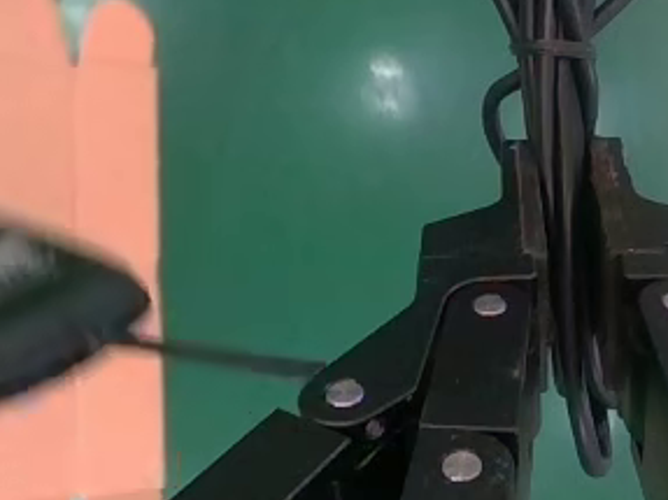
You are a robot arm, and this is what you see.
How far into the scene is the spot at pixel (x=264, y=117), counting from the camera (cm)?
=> ~73.0 cm.
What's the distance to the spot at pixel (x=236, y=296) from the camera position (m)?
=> ~0.680 m.
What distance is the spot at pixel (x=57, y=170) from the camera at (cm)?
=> ~56.8 cm.
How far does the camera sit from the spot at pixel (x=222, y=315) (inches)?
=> ~26.2 in.
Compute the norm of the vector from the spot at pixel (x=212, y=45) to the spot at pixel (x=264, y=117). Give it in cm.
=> ~6.3 cm.
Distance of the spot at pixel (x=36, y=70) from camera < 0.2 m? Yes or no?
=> No.
